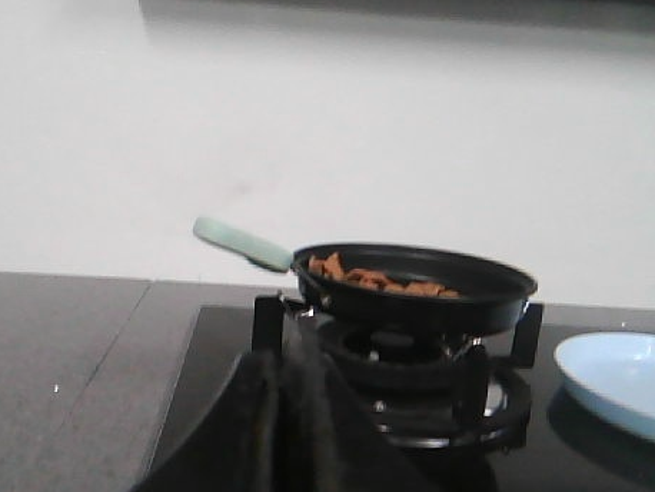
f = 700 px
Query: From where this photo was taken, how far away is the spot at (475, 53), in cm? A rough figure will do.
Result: roughly 72 cm
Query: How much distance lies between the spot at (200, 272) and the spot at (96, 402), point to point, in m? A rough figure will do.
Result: roughly 0.31 m
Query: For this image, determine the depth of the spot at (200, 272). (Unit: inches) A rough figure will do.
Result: roughly 29 in
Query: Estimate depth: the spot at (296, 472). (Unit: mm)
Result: roughly 103 mm
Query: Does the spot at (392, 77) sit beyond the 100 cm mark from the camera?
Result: nope
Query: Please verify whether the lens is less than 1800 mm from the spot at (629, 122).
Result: yep
